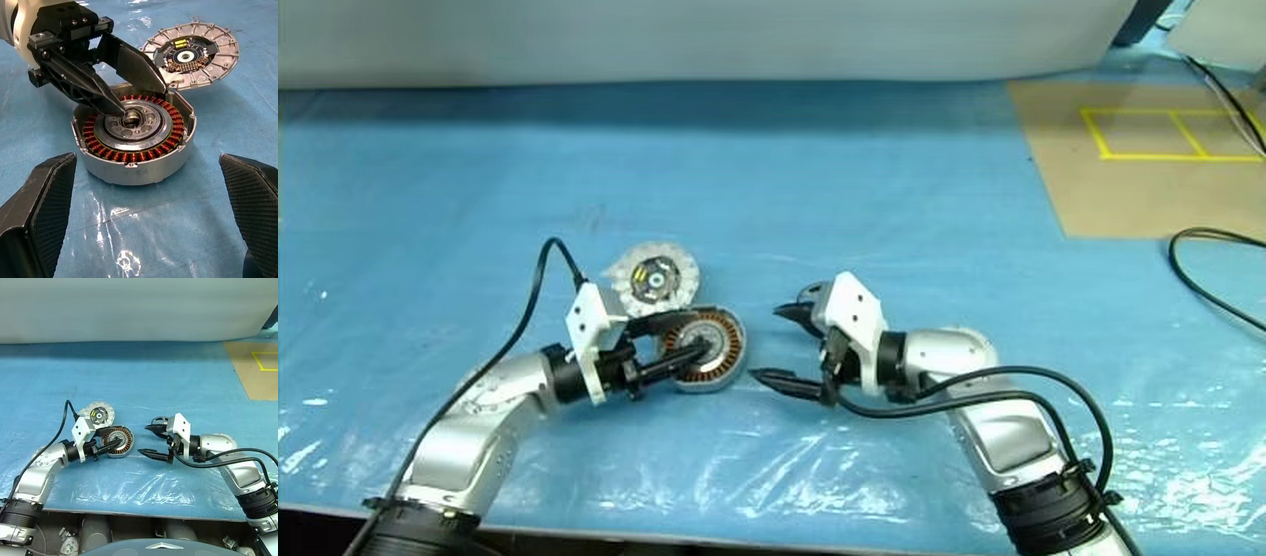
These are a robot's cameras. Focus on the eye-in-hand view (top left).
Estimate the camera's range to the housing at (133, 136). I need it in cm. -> Approximately 16.4 centimeters.
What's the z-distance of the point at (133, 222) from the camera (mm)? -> I'd say 152 millimeters.
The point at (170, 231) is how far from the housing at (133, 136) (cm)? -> Best guess: 6.8 centimeters.
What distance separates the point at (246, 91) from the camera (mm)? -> It's roughly 250 millimeters from the lens.
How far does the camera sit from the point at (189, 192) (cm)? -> Approximately 16.7 centimeters.
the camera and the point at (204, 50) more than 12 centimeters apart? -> yes
